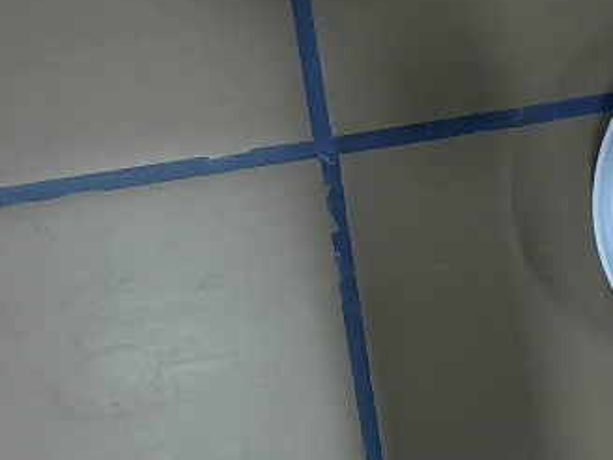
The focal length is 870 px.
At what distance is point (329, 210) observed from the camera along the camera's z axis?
0.471 meters

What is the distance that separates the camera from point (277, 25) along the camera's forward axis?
0.455 meters

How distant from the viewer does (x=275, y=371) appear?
0.484m

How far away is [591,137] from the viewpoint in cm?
46.6

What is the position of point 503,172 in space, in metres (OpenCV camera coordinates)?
(0.107, -0.031, 0.468)

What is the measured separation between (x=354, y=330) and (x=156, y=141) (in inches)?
5.88

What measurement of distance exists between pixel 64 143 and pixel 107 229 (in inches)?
2.01

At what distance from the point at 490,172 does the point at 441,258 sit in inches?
2.11

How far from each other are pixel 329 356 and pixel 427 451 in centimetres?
7.9

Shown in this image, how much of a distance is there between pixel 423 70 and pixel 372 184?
0.217 feet

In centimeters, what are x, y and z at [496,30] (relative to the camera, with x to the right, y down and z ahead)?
(10.0, -10.5, 45.6)

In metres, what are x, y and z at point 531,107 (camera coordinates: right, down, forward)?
(0.121, -0.066, 0.463)

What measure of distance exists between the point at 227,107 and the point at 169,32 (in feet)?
0.160

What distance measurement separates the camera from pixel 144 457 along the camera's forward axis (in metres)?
0.491

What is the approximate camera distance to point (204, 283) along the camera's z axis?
0.476 metres

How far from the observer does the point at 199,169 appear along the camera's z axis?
0.467 metres

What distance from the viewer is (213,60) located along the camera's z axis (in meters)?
0.458

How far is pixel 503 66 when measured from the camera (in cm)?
45.9
